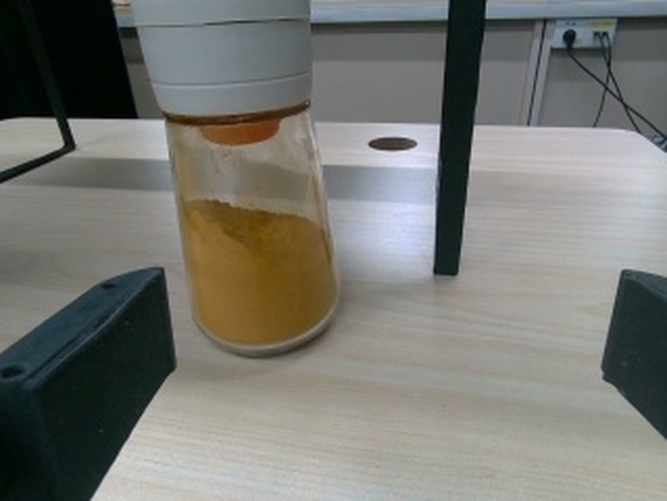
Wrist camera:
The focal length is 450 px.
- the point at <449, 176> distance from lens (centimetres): 26
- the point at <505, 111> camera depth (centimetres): 142
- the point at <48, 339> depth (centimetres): 7
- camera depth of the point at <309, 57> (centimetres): 20
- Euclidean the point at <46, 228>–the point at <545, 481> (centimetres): 41
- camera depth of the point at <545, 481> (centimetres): 17
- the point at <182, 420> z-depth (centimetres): 21
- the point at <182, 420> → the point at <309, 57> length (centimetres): 17
